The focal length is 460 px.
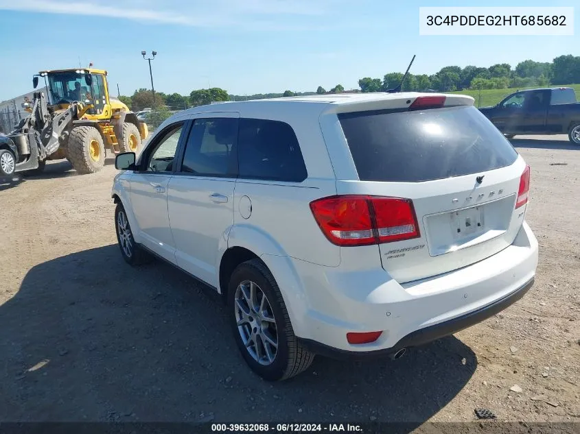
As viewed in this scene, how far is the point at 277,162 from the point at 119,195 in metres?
3.18

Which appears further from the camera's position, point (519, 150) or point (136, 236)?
point (519, 150)

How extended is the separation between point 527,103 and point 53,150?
52.7 ft

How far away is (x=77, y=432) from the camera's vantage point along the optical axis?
2.85 meters

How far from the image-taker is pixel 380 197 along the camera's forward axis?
2500 millimetres

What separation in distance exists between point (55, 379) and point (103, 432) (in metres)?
0.83

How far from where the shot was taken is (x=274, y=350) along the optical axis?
3207 millimetres

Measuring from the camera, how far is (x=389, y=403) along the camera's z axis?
295 centimetres

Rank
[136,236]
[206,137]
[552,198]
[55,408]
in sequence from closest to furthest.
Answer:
1. [55,408]
2. [206,137]
3. [136,236]
4. [552,198]

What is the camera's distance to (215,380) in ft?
10.9

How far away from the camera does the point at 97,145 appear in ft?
48.8

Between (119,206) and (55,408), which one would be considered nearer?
(55,408)

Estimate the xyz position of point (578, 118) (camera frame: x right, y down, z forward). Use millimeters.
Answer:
(9473, -3240, 15242)

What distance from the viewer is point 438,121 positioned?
2955mm

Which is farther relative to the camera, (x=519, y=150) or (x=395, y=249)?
(x=519, y=150)

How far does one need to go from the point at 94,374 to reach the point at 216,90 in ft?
128

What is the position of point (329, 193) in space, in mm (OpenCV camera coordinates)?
(216, -133, 2568)

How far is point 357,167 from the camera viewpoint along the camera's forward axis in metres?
2.60

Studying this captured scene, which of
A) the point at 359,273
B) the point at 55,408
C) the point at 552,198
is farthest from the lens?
the point at 552,198

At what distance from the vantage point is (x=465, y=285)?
2689mm

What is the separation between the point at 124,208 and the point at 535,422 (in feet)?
15.0

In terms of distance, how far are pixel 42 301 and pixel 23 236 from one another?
3.26 metres

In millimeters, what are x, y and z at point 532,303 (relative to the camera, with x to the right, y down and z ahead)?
(2166, 773, 4156)
